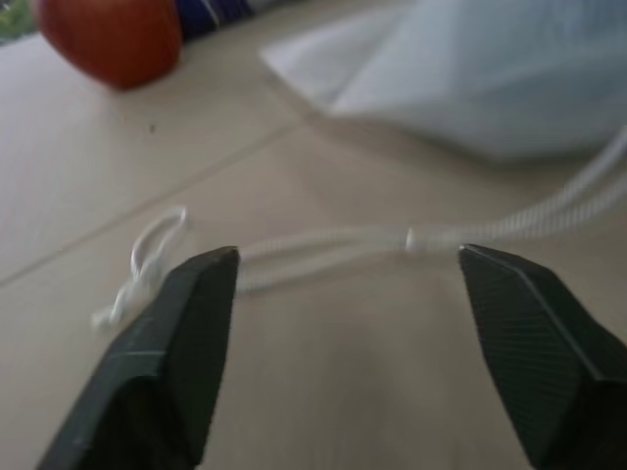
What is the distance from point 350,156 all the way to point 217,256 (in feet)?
0.312

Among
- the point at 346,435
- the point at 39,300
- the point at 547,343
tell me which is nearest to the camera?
the point at 547,343

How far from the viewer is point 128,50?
25.8 centimetres

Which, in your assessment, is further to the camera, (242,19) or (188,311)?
(242,19)

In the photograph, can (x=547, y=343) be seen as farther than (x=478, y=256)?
No

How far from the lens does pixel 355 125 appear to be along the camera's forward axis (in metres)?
0.183

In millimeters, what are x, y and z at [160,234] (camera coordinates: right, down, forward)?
(-62, 0, 155)

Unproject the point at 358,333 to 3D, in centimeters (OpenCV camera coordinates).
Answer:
(1.2, 2.8, 10.9)

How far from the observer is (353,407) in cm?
9.6

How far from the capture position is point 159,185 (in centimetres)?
18.0

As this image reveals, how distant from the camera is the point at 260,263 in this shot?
0.440ft

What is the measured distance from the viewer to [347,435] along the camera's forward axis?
9.2 cm

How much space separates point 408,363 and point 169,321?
0.062 m

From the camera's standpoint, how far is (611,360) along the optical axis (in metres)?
0.058

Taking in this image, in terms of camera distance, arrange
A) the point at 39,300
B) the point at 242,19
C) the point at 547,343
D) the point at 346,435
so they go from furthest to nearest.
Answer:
the point at 242,19, the point at 39,300, the point at 346,435, the point at 547,343

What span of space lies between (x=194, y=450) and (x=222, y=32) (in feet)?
1.033

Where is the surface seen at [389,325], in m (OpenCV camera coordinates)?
(0.021, 0.025, 0.108)

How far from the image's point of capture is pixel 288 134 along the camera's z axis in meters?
0.188

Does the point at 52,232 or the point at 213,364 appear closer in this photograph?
the point at 213,364

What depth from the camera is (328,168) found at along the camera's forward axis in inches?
6.52

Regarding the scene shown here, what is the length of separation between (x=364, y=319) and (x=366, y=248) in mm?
28

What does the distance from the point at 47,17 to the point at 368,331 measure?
0.277m

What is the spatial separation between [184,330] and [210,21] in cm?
31.9
